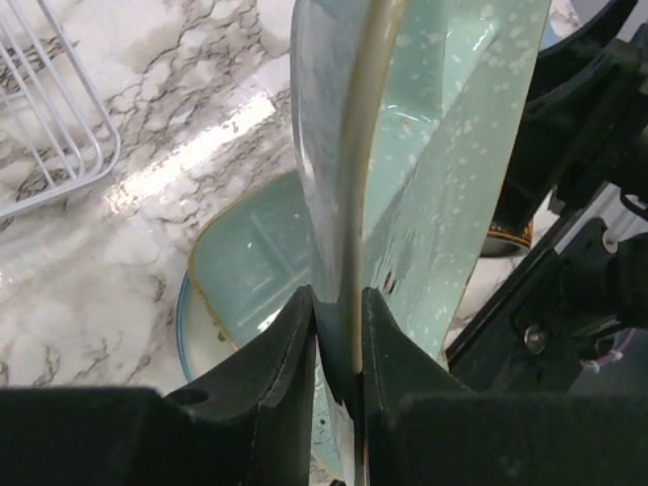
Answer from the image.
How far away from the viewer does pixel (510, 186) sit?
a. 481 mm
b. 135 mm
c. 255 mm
c.
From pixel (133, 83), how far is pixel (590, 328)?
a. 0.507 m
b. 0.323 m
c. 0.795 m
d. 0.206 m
a.
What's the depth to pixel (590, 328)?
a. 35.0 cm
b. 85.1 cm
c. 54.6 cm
c.
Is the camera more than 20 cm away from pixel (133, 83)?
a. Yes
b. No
a.
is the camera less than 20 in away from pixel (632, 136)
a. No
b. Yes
b.
